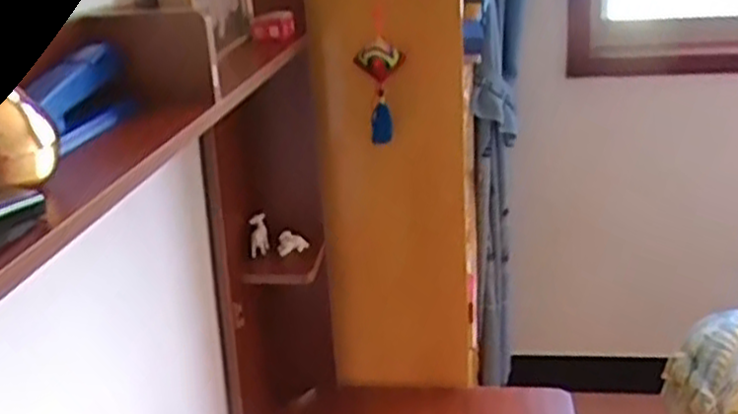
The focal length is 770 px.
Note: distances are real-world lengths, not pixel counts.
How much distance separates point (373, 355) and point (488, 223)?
775mm

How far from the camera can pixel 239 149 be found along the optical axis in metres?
0.978

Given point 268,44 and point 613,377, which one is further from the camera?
point 613,377

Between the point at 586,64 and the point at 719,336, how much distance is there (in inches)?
28.53

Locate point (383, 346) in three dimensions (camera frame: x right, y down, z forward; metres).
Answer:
(0.022, 0.213, 1.175)

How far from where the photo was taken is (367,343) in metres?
1.188

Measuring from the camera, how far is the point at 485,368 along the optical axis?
2188 mm

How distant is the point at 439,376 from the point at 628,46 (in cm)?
94.4

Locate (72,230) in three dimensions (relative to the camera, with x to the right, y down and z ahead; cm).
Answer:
(-15.1, 1.2, 39.1)

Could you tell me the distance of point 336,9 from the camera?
1.011 m

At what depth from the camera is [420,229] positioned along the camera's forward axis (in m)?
1.033

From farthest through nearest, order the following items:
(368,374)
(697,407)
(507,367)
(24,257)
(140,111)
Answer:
(507,367)
(697,407)
(368,374)
(140,111)
(24,257)

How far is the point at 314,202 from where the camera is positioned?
97.8cm

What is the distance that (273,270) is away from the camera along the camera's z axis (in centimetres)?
98.3

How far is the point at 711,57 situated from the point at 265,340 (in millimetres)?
1078

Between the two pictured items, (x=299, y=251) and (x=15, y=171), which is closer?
(x=15, y=171)

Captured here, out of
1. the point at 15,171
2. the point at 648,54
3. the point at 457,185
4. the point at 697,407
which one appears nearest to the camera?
the point at 15,171

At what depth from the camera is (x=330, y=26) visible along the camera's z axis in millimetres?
1050

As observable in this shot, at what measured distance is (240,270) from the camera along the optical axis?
3.079 ft

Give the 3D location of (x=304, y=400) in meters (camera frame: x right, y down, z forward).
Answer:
(-0.089, 0.266, 1.058)

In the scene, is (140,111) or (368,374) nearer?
(140,111)

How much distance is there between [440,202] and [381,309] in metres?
0.224

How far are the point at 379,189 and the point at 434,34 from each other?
0.232 meters
